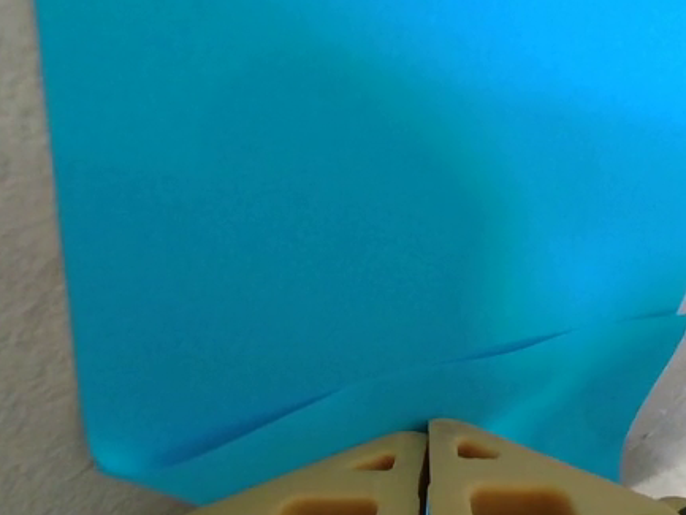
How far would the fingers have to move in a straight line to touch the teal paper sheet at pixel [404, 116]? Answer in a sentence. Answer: The gap from the gripper tips to the teal paper sheet at pixel [404, 116] is around 0.054 meters.
